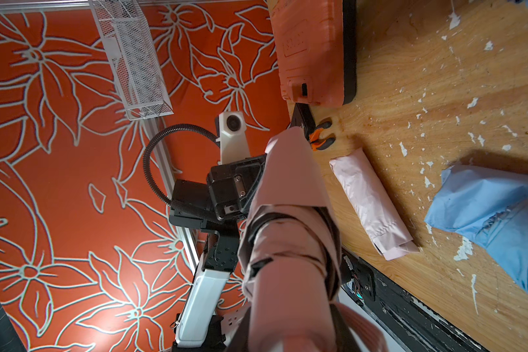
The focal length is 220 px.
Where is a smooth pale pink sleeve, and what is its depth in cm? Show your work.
Location: (381, 222)
Edges: (357, 215), (389, 197)
Apparent size = √((389 - 357)² + (215 - 197)²) = 37 px
Physical size ≈ 5.6 cm
Distance = focal length × physical size / apparent size = 220 × 5.6 / 37 = 33.3 cm
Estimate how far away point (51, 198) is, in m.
0.618
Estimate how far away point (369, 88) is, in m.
0.349
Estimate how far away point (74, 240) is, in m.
0.647
